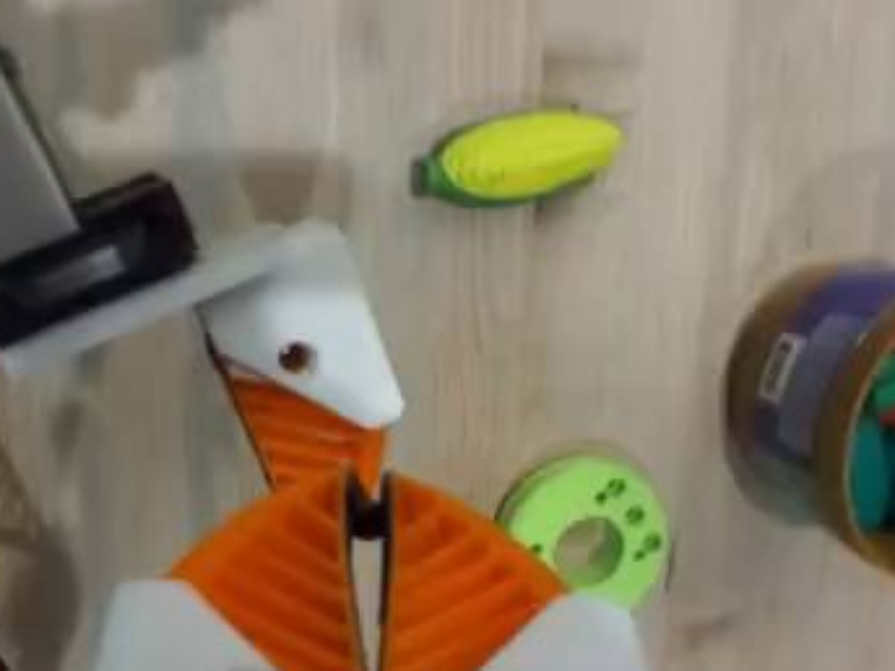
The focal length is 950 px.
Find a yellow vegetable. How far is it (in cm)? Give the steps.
Location: (521, 157)
Edges: (509, 116), (523, 203)
Span in pixels = √((523 - 509)² + (203 - 116)²) = 88 px
Real span ≈ 3.6 cm
Distance from the camera = focal length · real span / span in pixels = 950 · 3.6 / 88 = 38.9 cm
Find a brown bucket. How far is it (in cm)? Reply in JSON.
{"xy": [807, 352], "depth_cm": 42.1}
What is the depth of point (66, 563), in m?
0.430
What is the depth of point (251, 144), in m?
0.398
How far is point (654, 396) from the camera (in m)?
0.473
